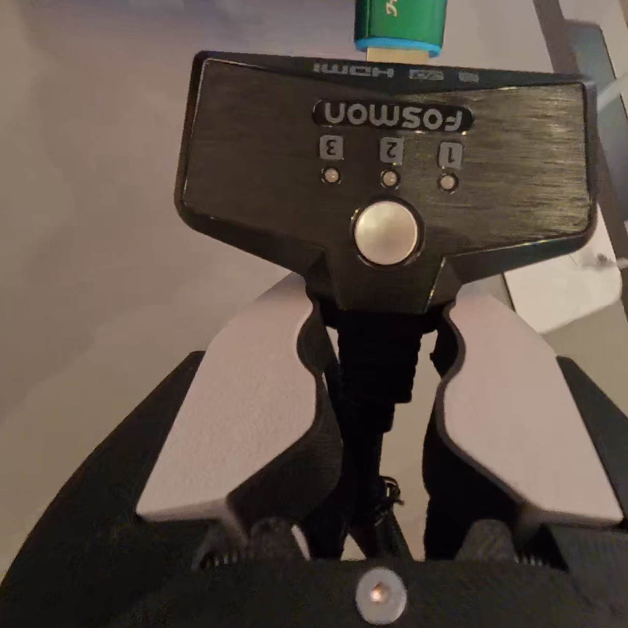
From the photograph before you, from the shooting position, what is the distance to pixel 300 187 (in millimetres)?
96

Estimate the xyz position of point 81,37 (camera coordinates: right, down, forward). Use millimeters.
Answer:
(-137, -170, 285)

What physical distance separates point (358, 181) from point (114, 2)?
296 millimetres

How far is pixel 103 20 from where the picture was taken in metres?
0.29

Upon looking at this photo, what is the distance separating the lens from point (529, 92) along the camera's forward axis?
0.276 ft

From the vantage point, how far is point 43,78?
276 mm

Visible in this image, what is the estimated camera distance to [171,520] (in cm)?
6.5

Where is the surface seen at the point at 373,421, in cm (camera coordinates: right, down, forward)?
(1.8, 3.0, 11.7)

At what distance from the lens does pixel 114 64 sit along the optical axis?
28.9 centimetres

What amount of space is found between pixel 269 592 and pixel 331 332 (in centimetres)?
24.6

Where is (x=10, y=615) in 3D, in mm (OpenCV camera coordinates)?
(-35, 36, 58)

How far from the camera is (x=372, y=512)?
0.399 ft

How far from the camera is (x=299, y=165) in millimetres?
95

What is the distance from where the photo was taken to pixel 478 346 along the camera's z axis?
0.09 meters

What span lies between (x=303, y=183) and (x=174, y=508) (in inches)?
2.66

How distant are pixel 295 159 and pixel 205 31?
28.1cm
